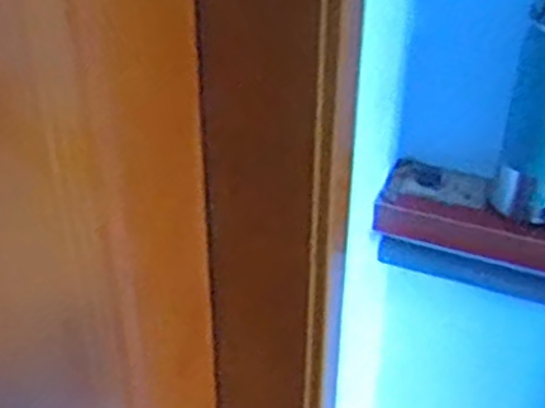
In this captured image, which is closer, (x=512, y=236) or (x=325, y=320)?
(x=325, y=320)

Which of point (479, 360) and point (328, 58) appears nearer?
point (328, 58)

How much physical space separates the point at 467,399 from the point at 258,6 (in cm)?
75.5

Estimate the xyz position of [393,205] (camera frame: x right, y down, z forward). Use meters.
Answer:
(0.141, 0.001, 0.876)

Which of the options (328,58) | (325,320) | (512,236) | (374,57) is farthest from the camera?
(374,57)

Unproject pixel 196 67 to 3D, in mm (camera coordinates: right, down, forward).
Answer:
(-58, -104, 587)

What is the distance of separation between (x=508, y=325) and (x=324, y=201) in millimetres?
439

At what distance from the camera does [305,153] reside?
2.040ft

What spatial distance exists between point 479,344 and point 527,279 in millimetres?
171

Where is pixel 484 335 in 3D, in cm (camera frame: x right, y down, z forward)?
(28.4, 17.6, 100.1)

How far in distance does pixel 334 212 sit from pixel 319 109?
11.3 cm

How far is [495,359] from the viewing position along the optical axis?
102.2 centimetres

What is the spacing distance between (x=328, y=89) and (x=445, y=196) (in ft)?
1.184

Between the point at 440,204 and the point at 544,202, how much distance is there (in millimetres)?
117

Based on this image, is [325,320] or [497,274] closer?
[325,320]

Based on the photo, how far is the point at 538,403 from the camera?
3.400ft

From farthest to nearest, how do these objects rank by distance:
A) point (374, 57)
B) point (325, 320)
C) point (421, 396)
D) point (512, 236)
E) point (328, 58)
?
point (421, 396) → point (374, 57) → point (512, 236) → point (325, 320) → point (328, 58)

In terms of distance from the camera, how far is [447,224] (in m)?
0.854

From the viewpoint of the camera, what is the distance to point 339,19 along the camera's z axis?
0.544 meters

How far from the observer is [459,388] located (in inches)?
43.05

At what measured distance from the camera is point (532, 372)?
1.004 metres

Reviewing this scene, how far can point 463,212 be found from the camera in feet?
2.837

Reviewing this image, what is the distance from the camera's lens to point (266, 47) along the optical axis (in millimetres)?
576
